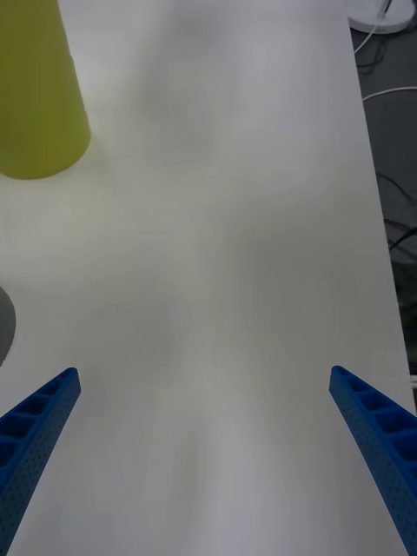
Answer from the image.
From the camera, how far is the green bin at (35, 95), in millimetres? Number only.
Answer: 392
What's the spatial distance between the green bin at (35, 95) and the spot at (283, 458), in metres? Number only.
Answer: 0.476
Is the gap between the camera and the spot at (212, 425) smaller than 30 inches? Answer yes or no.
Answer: yes
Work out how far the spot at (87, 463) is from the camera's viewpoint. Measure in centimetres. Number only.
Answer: 32.4
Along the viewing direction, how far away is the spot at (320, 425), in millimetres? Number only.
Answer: 335
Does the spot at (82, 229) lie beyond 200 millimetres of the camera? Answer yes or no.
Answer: yes
